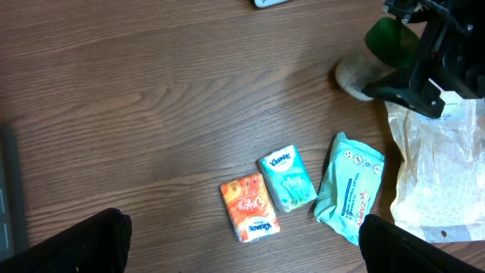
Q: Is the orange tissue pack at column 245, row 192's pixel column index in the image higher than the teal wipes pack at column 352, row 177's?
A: No.
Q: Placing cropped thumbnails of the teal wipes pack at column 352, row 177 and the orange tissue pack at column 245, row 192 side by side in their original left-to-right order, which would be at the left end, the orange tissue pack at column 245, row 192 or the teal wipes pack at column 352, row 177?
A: The orange tissue pack.
